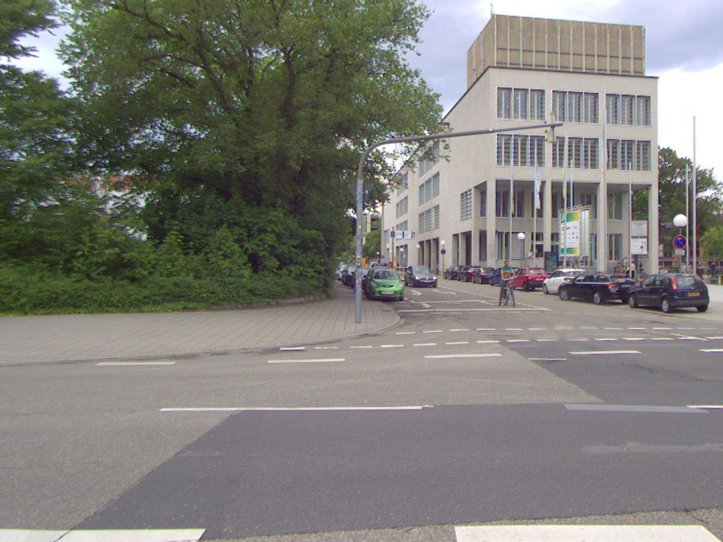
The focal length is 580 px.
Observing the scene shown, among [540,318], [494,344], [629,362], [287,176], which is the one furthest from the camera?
[287,176]

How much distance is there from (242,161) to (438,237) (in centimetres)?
5074

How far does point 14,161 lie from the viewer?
18849mm

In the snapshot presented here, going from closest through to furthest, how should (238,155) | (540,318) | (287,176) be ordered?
1. (540,318)
2. (238,155)
3. (287,176)

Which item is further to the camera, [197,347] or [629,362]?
[197,347]

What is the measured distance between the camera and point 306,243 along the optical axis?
26026 mm

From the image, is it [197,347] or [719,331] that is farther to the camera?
[719,331]

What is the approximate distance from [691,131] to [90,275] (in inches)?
1215

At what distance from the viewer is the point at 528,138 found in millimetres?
52182

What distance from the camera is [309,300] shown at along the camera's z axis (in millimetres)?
23014

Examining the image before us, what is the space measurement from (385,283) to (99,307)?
1290 cm

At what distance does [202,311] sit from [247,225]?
6530 millimetres

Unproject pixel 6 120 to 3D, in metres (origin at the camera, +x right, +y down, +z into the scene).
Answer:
(-11.70, -4.80, 20.06)

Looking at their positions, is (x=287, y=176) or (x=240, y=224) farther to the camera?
(x=287, y=176)

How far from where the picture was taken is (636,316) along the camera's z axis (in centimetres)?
1755

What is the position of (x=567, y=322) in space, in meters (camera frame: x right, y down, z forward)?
(5.71, 1.37, 15.59)

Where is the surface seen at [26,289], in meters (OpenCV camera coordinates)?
(-9.36, 0.46, 17.17)

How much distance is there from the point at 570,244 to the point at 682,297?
726 inches

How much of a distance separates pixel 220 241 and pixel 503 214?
41377 mm

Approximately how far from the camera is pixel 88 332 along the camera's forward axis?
13214 mm

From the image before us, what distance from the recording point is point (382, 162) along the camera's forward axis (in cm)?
2982

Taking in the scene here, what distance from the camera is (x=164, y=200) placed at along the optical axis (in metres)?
24.8

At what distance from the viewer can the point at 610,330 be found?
44.3ft
